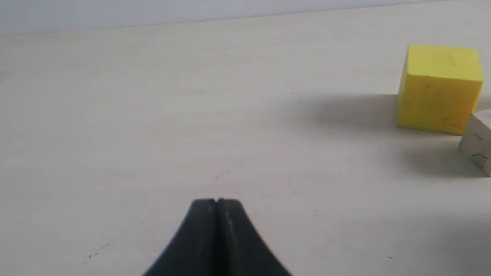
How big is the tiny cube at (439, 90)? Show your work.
True span ≈ 8.1 cm
Edges: (434, 131), (446, 47)
Span in pixels = √((446 − 434)² + (131 − 47)²) = 85 px
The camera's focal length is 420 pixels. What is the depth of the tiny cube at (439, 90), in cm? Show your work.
Distance from the camera = focal length × true span / span in pixels = 420 × 8.1 / 85 = 40.0 cm
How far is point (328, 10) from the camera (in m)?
0.650
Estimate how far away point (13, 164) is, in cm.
41.6
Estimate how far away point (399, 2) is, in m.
0.647
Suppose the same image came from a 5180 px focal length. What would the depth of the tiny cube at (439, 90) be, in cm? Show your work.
Distance from the camera = focal length × true span / span in pixels = 5180 × 8.1 / 85 = 493.6 cm
